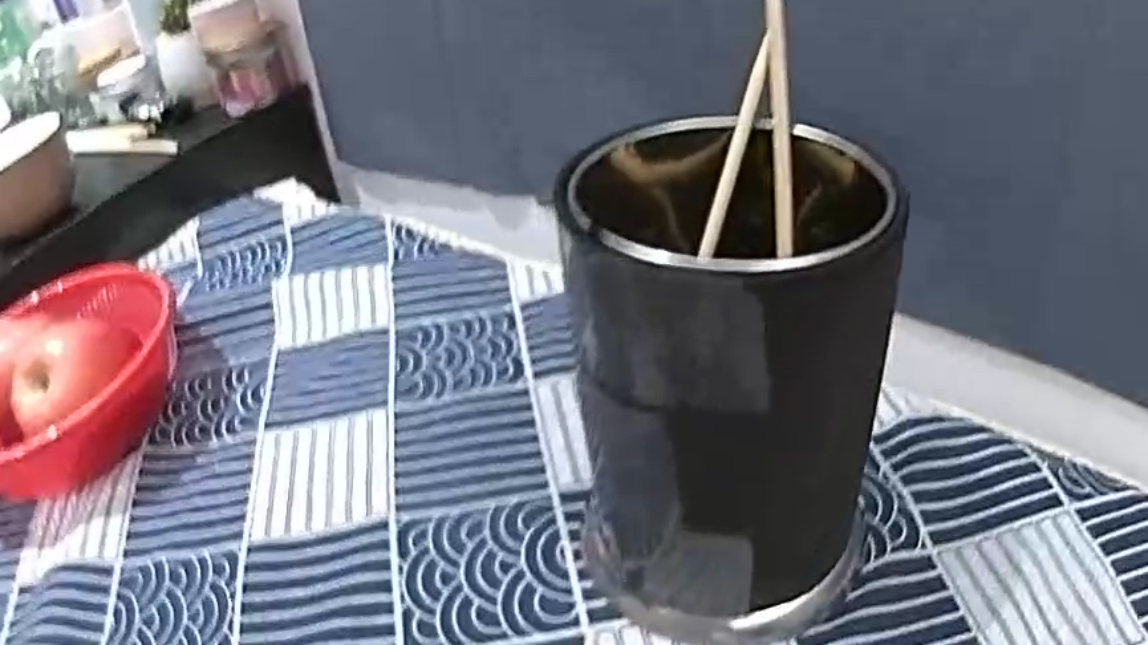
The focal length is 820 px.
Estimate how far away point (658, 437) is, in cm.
24.3
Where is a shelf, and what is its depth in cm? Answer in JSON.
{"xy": [102, 185], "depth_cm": 54.3}
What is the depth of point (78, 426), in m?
0.342
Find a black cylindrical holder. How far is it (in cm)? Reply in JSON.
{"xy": [726, 410], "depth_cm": 22.6}
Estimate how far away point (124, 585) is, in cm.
33.8
